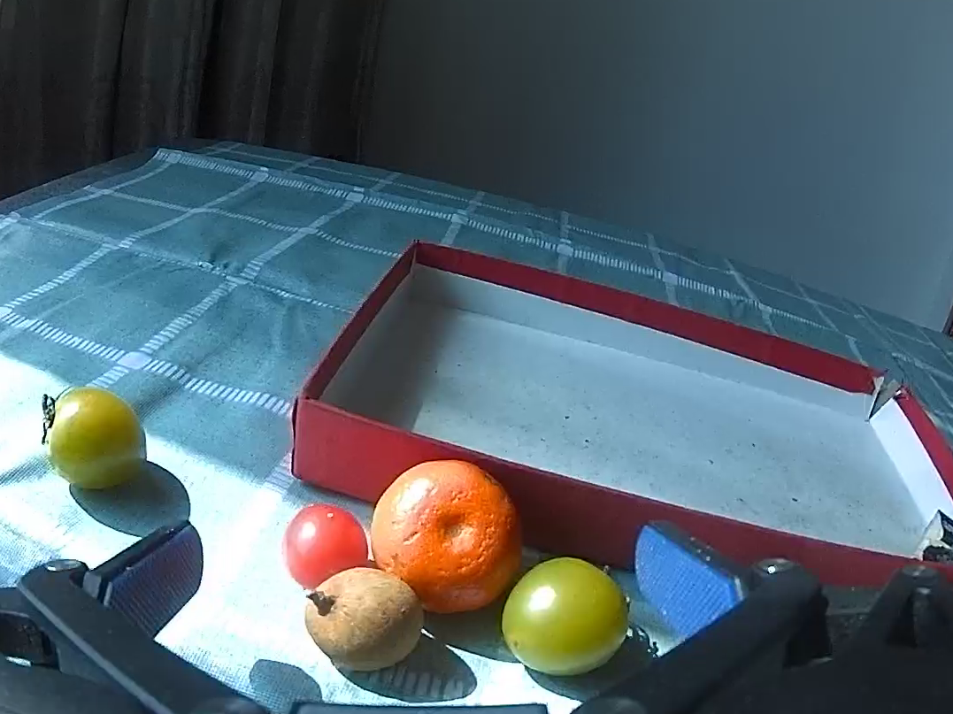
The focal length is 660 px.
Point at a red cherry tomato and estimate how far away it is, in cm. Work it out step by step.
Location: (326, 540)
Opposite edges: (284, 558), (361, 524)
Span in pixels = √((361 − 284)² + (558 − 524)²) = 84 px
Real span ≈ 2.5 cm
Distance from the camera = focal length × real span ÷ span in pixels = 660 × 2.5 ÷ 84 = 19.6 cm
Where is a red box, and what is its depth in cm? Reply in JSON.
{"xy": [346, 452], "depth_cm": 21.8}
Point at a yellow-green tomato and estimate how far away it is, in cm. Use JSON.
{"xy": [567, 616], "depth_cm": 16.3}
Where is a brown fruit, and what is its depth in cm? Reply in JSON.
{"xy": [360, 616], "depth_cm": 15.7}
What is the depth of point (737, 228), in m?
1.136
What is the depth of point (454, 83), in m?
1.257
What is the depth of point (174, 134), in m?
0.856
